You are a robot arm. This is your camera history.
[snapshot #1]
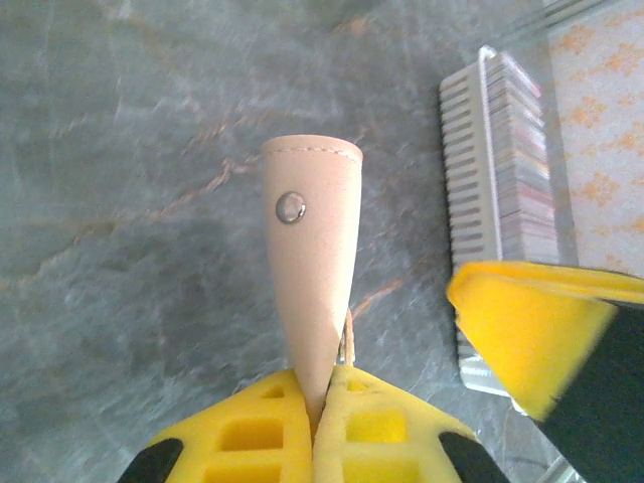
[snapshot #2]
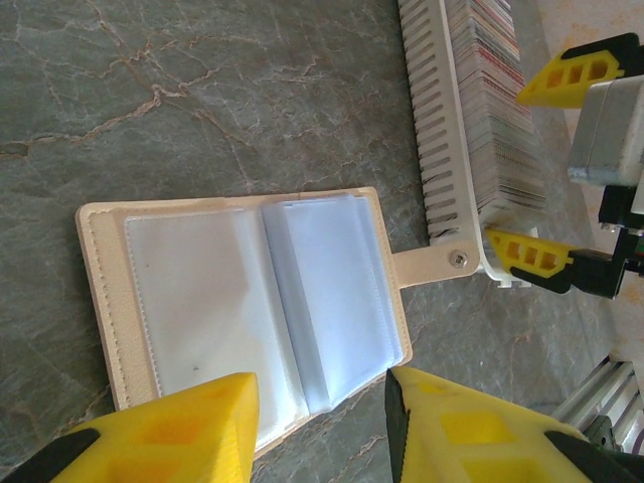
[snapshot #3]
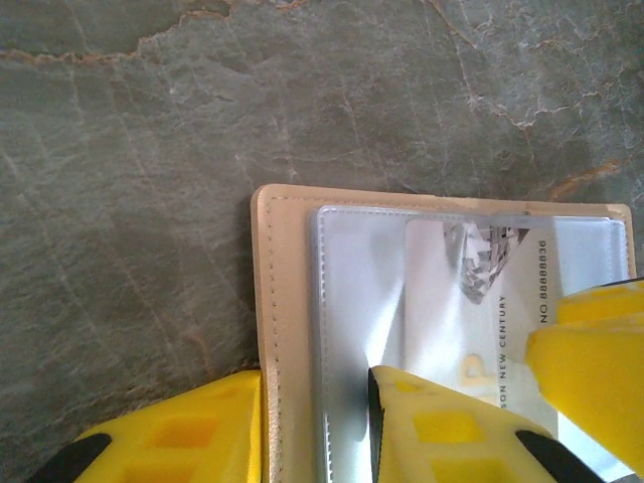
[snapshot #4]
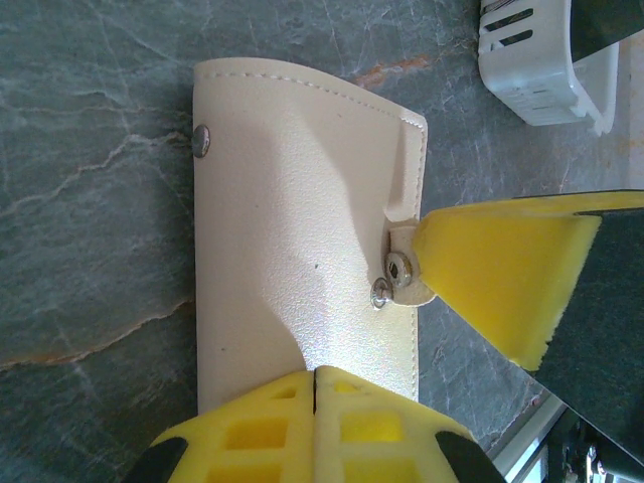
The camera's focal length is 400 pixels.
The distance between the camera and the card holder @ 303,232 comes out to 86 mm.
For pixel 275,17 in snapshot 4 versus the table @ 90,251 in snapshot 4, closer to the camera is the table @ 90,251 in snapshot 4.
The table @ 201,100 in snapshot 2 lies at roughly 173 mm from the camera.
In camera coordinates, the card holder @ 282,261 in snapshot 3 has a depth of 92 mm.
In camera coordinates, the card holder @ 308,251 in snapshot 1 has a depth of 80 mm.
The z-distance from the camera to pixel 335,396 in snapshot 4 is 76 mm.
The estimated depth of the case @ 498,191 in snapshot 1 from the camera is 278 mm.
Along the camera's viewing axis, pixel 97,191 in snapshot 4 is 76 mm out.
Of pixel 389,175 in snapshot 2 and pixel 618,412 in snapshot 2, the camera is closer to pixel 389,175 in snapshot 2.
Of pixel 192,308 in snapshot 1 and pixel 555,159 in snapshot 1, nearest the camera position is pixel 192,308 in snapshot 1.
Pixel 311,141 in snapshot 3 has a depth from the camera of 105 mm.
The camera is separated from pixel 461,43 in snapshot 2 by 268 mm.
